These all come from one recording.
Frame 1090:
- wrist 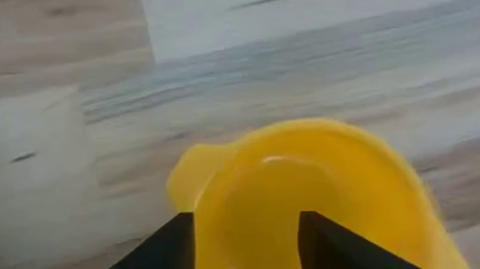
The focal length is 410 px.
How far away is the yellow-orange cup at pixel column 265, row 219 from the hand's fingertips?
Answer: ~3.2cm
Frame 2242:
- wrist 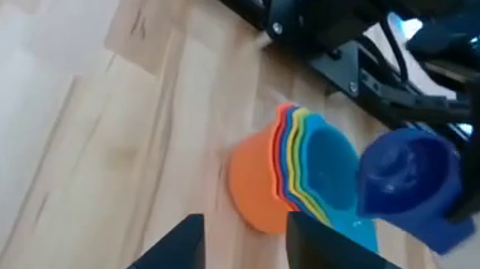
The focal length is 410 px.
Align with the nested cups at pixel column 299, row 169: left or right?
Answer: right
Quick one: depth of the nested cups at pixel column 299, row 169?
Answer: ~25.4cm
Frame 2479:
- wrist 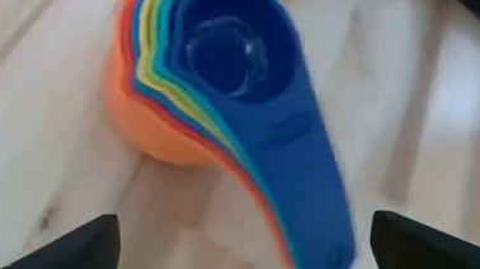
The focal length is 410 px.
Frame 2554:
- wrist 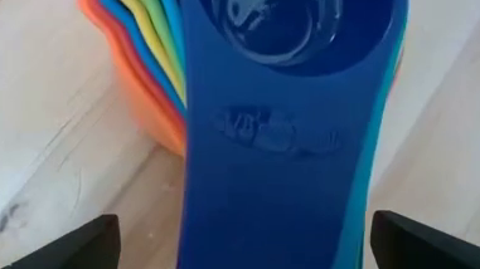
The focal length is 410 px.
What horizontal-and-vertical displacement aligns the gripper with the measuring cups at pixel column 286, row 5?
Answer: right 0.9cm, then up 5.7cm
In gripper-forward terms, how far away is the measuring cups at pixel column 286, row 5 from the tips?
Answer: ~0.9cm
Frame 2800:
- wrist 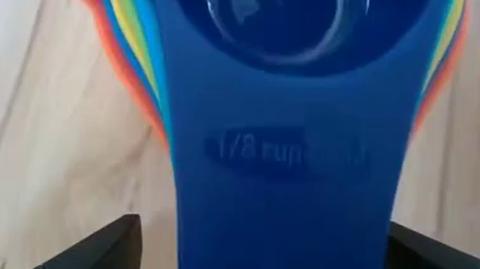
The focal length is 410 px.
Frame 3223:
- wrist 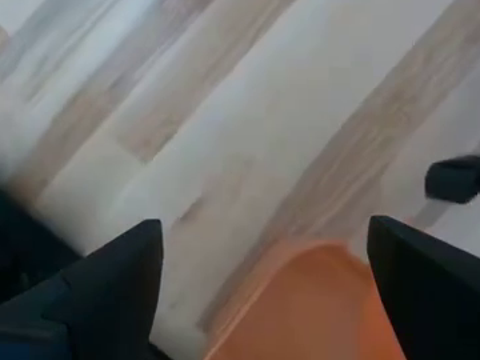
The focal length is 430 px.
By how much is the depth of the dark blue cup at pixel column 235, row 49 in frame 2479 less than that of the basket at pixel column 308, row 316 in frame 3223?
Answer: 16.3cm
